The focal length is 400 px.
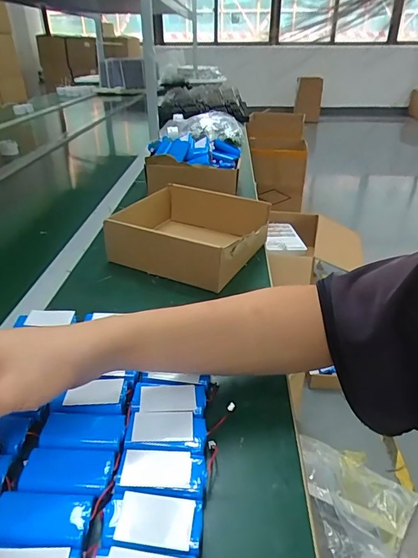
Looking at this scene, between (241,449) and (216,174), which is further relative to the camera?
(216,174)

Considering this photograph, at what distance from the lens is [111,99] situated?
241.9 cm

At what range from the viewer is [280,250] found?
162.4cm

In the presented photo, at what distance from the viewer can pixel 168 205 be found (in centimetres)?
72.5

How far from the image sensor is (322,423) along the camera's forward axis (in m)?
1.107

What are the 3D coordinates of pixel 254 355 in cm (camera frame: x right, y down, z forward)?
(4.1, 6.9, 36.2)

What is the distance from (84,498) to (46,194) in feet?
3.747

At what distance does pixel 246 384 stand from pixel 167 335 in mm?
120

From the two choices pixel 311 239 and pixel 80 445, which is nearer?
pixel 80 445

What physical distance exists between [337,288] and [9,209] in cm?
112.6

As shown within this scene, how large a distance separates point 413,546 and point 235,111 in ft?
5.704

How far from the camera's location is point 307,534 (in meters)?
0.291

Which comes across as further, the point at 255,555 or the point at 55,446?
the point at 55,446

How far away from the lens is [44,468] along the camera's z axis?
311 mm

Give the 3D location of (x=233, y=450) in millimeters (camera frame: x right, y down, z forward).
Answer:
(21, 148, 347)

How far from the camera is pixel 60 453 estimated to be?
1.056ft

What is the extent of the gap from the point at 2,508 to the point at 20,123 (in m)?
2.054

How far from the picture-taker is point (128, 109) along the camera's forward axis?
2179mm

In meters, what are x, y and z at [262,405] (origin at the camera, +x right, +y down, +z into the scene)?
(0.052, 0.123, 0.392)

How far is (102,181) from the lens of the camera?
1238 mm

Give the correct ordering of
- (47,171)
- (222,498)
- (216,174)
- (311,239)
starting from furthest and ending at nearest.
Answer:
1. (311,239)
2. (47,171)
3. (216,174)
4. (222,498)

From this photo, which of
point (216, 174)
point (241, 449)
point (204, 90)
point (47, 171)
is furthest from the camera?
point (204, 90)

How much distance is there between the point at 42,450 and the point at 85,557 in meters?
0.088
